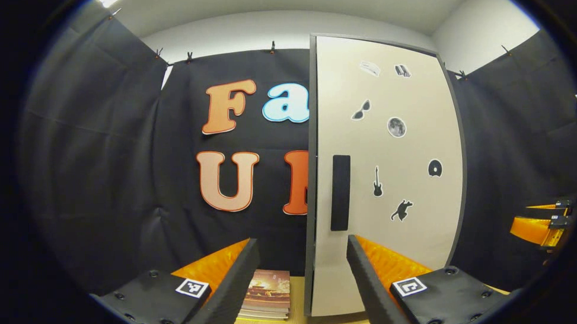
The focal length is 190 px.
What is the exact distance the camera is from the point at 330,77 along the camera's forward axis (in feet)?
1.29

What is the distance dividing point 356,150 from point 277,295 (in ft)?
1.80

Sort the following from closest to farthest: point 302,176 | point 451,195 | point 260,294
point 451,195 → point 260,294 → point 302,176

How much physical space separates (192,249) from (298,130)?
922 millimetres

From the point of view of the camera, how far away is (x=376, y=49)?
1.301ft

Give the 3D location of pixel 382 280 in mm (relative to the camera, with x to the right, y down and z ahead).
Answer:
(50, 76, 76)

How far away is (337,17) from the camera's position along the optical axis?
54.83 inches

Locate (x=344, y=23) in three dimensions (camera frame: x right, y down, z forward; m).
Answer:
(0.548, -1.609, 1.383)

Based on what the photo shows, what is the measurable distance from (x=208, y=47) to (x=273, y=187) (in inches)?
65.70

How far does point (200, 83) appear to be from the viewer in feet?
3.09

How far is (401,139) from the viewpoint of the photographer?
1.212 feet

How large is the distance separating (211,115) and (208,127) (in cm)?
7.4

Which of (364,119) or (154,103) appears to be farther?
(154,103)

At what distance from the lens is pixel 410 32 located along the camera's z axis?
4.394 feet

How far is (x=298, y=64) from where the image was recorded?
3.085ft

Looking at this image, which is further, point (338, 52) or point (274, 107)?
point (274, 107)

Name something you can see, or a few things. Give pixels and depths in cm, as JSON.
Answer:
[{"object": "books", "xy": [268, 294], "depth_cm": 46.5}]

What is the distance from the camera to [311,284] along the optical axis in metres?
0.34
